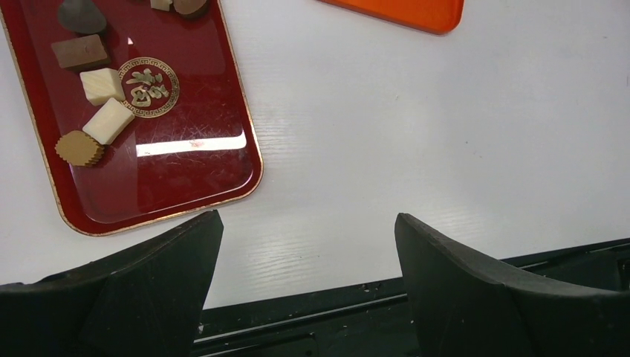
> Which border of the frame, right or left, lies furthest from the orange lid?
left
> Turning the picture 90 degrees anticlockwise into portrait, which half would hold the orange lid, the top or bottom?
top
